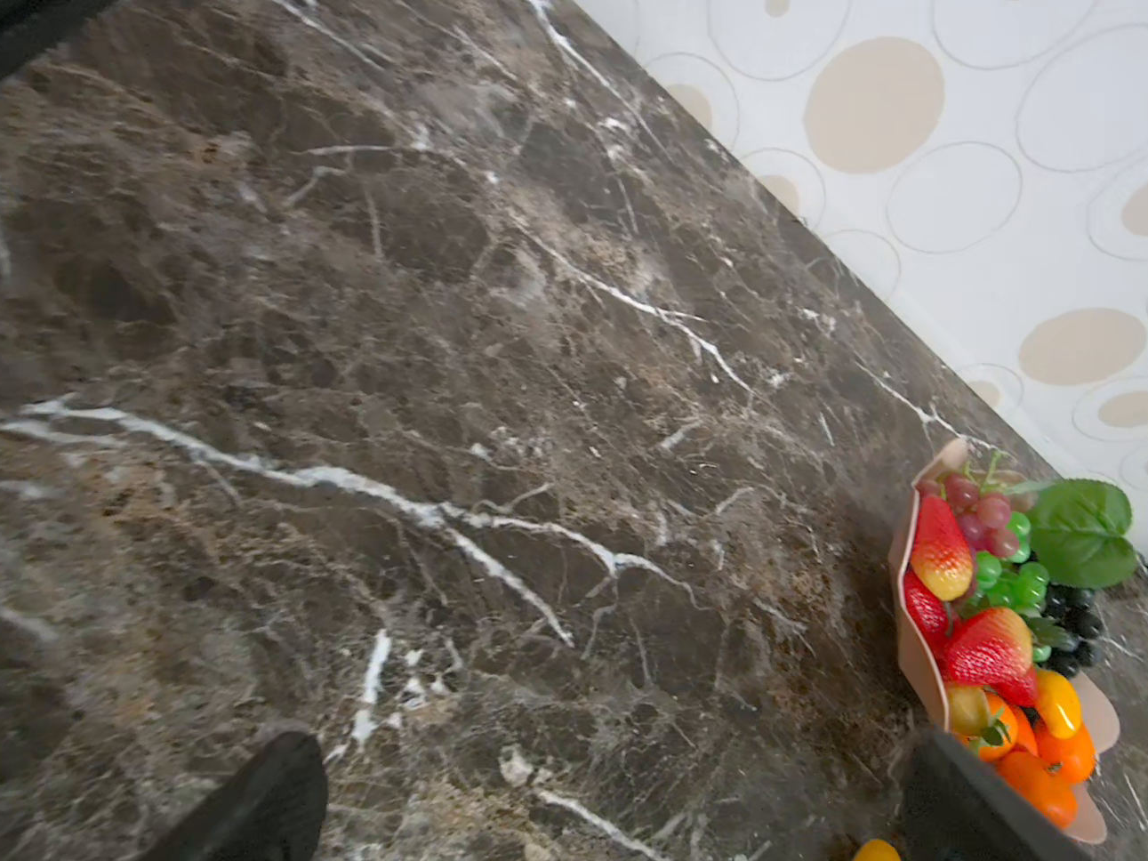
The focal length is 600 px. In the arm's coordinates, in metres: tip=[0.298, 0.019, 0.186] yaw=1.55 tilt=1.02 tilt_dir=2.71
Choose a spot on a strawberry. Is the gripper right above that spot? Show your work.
Strawberry: at (943, 566)
Where the gripper would land: (350, 745)
Offset right in the image ≈ 0.312 m
Offset up in the image ≈ 0.088 m
Image right, in the arm's axes = (cos(yaw), sin(yaw)) = (cos(1.55), sin(1.55)) = (0.021, 1.000)
Image up, in the arm's axes = (-sin(yaw), cos(yaw)) = (-1.000, 0.021)
Move = offset right × image right + offset up × image up = 0.312 × (0.021, 1.000) + 0.088 × (-1.000, 0.021) = (-0.081, 0.314) m
Goal = tip + move = (0.298, 0.019) + (-0.081, 0.314) = (0.217, 0.333) m
Length of the move = √((-0.081)² + 0.314²) = 0.324 m
Lined up (within 0.02 m)? 0.324 ≥ 0.02, so no
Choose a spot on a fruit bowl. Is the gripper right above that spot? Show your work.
Fruit bowl: at (919, 677)
Where the gripper would land: (350, 745)
Offset right in the image ≈ 0.317 m
Offset up in the image ≈ 0.030 m
Image right, in the arm's axes = (cos(yaw), sin(yaw)) = (cos(1.55), sin(1.55)) = (0.021, 1.000)
Image up, in the arm's axes = (-sin(yaw), cos(yaw)) = (-1.000, 0.021)
Move = offset right × image right + offset up × image up = 0.317 × (0.021, 1.000) + 0.030 × (-1.000, 0.021) = (-0.023, 0.318) m
Goal = tip + move = (0.298, 0.019) + (-0.023, 0.318) = (0.275, 0.337) m
Length of the move = √((-0.023)² + 0.318²) = 0.319 m
Lined up (within 0.02 m)? 0.319 ≥ 0.02, so no
